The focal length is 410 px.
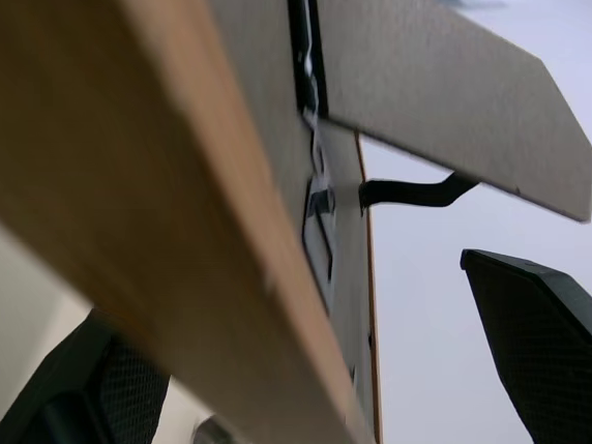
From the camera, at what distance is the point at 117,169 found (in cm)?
4.4

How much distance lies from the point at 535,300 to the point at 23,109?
0.277 ft

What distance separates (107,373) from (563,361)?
73mm

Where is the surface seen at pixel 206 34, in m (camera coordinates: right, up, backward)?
(-0.011, 0.022, -0.048)

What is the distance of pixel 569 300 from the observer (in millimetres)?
72

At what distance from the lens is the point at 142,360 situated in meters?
0.072

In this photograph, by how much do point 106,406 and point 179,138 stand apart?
1.79 inches

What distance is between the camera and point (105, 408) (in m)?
0.061

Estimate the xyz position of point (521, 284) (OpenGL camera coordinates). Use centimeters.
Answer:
(4.4, -1.2, -8.0)

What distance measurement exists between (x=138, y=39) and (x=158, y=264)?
0.029m

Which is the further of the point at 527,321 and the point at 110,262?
the point at 527,321

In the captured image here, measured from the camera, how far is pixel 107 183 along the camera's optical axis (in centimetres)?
4.6

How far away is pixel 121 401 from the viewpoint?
0.215 ft

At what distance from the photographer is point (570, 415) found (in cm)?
6.5

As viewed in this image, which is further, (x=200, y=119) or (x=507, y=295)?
(x=507, y=295)

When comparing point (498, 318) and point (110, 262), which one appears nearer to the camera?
point (110, 262)

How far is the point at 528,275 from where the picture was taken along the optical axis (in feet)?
0.246
